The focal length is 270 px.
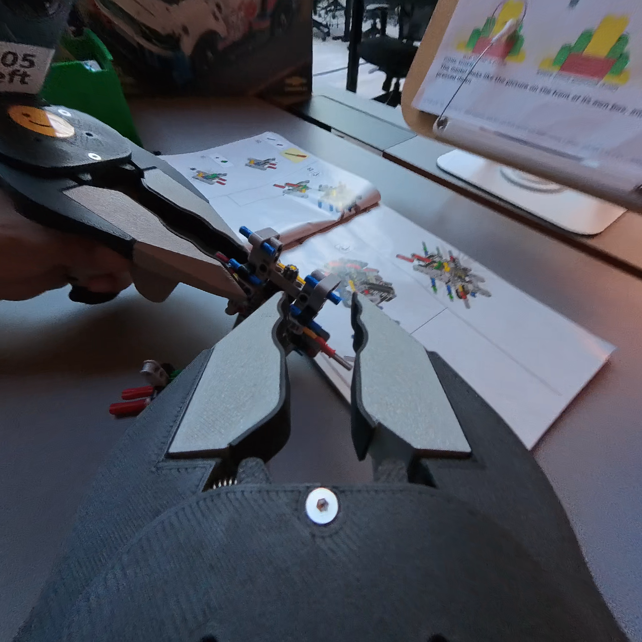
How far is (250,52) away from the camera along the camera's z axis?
0.508 m

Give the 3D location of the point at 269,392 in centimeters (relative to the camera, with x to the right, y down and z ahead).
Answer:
(-1.5, 2.1, 7.8)

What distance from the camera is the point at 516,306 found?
0.239 meters

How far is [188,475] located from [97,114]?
0.508 m

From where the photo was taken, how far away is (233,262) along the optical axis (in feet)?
0.555

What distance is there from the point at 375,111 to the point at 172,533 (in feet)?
2.178

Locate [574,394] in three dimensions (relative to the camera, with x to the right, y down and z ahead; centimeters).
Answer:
(18.2, 5.2, 19.3)

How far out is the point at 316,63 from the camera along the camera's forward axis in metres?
3.293

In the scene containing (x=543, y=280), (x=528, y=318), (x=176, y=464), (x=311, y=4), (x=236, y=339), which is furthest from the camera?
(x=311, y=4)

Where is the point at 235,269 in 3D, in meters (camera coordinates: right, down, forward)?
(-0.054, -0.032, 0.170)

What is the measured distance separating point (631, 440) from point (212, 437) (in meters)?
0.262

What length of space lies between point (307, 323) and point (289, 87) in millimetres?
619

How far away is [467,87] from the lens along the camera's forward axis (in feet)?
0.946

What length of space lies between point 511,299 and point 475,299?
0.033 meters

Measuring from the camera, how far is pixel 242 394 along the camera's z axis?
77 millimetres

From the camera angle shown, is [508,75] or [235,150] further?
[235,150]

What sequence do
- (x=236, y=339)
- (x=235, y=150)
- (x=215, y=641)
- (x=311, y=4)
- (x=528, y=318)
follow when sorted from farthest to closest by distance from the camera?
(x=311, y=4) > (x=235, y=150) > (x=528, y=318) > (x=236, y=339) > (x=215, y=641)

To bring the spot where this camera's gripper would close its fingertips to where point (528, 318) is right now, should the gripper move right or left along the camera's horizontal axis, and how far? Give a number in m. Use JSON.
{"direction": "right", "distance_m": 0.179}

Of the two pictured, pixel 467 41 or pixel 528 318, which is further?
pixel 467 41

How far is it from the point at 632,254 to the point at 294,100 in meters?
0.603

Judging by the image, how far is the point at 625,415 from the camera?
0.615 feet

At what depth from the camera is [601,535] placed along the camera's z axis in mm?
149

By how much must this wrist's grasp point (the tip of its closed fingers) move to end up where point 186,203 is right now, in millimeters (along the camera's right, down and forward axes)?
(-89, -64, 26)

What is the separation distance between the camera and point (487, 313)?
23.5 centimetres

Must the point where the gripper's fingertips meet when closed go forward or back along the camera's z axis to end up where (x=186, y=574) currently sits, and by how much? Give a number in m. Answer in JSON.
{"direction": "back", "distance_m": 0.111}

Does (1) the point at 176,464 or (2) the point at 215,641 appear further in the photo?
(1) the point at 176,464

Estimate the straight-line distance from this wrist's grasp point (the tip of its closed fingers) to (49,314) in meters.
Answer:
0.249
